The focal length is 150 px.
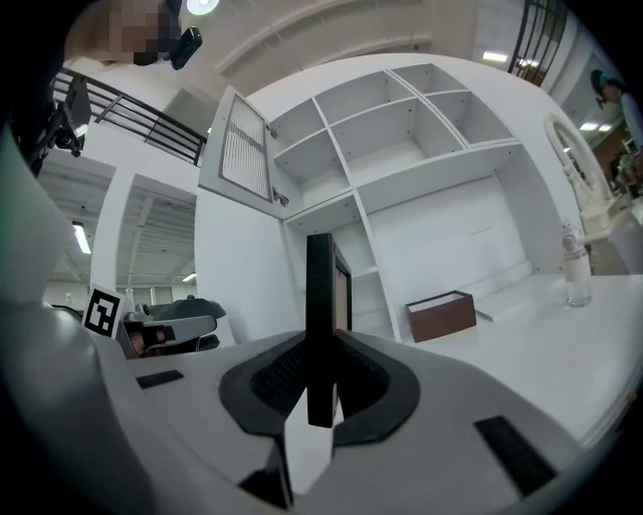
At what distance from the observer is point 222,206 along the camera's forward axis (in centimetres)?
116.9

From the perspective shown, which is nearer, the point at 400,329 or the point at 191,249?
the point at 400,329

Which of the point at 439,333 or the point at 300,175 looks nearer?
the point at 439,333

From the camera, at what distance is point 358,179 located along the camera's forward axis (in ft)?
2.298

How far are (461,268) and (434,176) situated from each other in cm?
37.7

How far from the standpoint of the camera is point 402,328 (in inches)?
21.66

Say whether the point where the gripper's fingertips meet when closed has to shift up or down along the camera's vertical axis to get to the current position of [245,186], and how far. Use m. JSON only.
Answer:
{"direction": "up", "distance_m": 0.262}

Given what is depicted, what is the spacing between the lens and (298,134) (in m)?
0.761

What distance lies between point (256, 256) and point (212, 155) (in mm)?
700

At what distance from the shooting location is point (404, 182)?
0.454m

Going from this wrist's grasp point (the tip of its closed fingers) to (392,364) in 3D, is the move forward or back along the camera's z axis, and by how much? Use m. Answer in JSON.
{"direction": "back", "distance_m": 0.049}

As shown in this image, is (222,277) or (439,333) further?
(222,277)

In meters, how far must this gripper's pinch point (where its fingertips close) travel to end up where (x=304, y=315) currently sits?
0.397

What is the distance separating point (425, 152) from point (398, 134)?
156 millimetres

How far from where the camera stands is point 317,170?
74.3 cm

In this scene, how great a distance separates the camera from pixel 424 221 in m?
0.568

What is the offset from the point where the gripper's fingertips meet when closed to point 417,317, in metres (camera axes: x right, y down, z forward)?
(0.291, 0.130, 0.290)

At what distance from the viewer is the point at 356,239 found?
2.194 ft

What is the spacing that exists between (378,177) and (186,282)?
712.4 cm

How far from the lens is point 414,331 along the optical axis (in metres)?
0.395

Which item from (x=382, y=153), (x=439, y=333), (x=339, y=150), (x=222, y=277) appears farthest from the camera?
(x=222, y=277)

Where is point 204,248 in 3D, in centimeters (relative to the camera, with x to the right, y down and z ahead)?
(-113.8, -7.3, 124.1)

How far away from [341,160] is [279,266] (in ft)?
2.059

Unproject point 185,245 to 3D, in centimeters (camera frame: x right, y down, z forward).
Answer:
(-314.0, -24.1, 276.3)

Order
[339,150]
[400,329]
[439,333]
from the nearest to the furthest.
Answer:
[439,333], [339,150], [400,329]

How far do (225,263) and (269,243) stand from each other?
48.7 centimetres

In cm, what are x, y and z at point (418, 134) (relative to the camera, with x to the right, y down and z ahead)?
(45.1, -57.8, 53.1)
